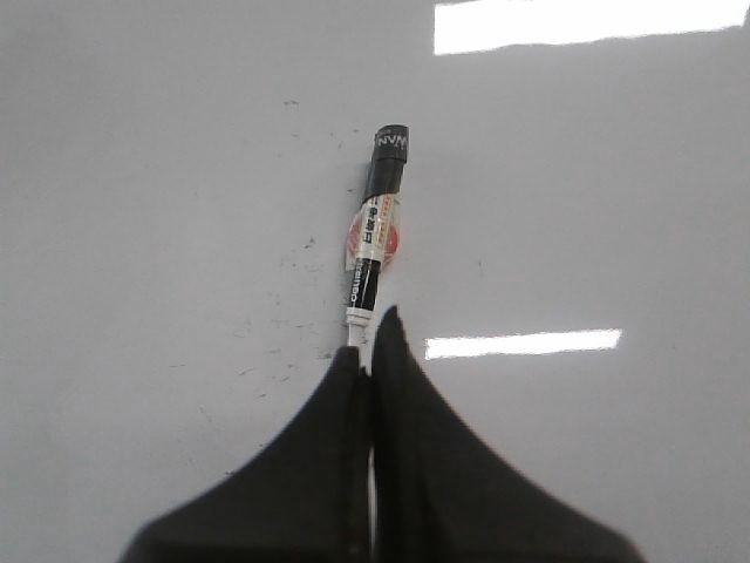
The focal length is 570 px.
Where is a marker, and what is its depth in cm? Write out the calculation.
Position in the image: (373, 233)
Edges: (349, 334), (401, 126)
Apparent size = sqrt((401 - 349)**2 + (334 - 126)**2) = 214 px
Real size ~ 12.3 cm
Distance from the camera = focal length * real size / apparent size = 570 * 12.3 / 214 = 32.8 cm
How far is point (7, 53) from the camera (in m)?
0.375
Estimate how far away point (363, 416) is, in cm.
10.9
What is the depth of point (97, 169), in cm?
35.8
